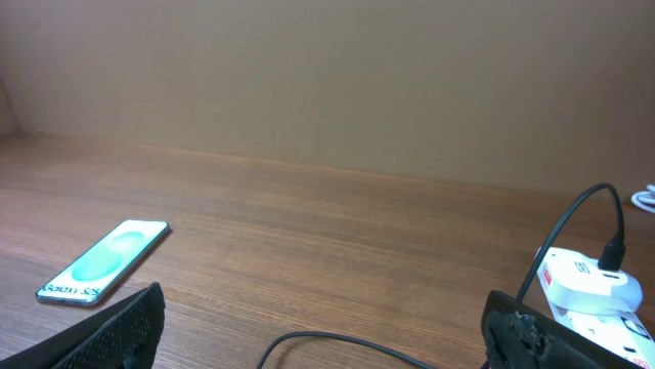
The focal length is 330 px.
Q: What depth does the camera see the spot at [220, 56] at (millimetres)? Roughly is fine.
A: 619 mm
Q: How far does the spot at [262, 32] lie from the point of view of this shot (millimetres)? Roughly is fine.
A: 578 mm
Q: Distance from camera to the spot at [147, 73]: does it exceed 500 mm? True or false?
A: True
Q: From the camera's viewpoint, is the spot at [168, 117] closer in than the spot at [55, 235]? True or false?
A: False
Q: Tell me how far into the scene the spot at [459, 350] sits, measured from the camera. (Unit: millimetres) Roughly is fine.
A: 287 mm
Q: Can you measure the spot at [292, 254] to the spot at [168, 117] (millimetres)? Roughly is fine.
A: 484 mm
